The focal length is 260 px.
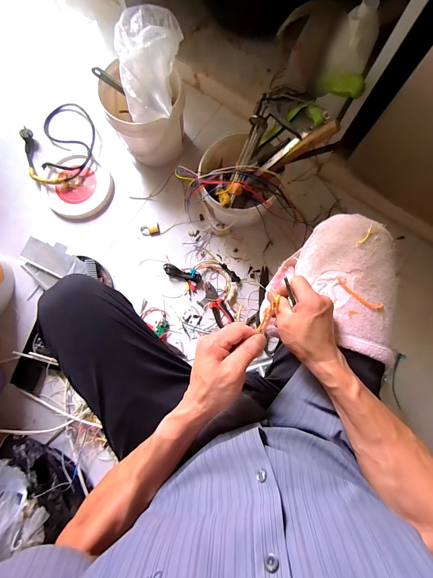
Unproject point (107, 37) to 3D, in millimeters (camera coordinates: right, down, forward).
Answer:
(-552, -1268, 1339)

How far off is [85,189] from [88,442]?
78.9cm

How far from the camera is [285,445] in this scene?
318 millimetres

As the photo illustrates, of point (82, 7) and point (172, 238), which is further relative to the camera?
point (82, 7)

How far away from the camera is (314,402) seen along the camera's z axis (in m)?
0.388

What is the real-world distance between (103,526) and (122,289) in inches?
24.58

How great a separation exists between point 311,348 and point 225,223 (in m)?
0.604

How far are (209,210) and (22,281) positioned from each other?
0.621 m

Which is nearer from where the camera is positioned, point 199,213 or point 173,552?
point 173,552

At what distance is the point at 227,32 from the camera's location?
0.889 meters

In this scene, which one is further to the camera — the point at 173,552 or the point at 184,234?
the point at 184,234

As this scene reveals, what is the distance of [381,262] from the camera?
1.337 ft

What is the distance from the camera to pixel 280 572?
7.51 inches

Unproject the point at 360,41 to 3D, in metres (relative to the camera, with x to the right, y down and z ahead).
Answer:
(0.332, -0.571, 0.611)

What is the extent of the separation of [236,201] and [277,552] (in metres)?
0.809

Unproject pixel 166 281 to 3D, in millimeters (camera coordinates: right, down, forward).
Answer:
(-156, -23, 836)

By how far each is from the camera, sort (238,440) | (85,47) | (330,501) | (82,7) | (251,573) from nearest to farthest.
1. (251,573)
2. (330,501)
3. (238,440)
4. (82,7)
5. (85,47)

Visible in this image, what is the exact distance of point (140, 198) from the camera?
2.953 feet

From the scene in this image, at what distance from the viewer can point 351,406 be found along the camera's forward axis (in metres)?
0.328

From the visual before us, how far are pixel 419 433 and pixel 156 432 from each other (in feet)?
2.731

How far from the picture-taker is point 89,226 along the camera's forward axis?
2.831 ft

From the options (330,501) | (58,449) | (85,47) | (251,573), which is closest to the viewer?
(251,573)

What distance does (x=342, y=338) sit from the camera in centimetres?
39.0
